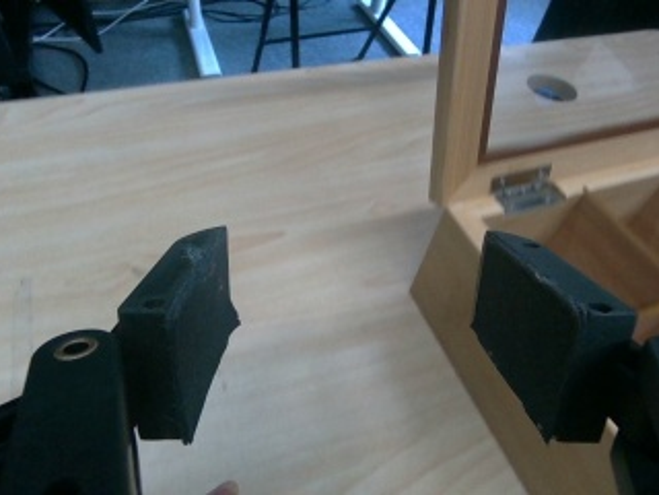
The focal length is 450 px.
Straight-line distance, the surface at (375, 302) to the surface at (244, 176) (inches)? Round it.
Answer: 5 in
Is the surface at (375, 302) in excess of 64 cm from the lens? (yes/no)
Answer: No
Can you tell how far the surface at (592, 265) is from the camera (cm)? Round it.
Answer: 24 cm
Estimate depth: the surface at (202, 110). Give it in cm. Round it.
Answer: 37 cm
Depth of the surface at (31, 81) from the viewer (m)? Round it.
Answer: 1.27 m
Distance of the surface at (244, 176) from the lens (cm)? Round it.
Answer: 32 cm
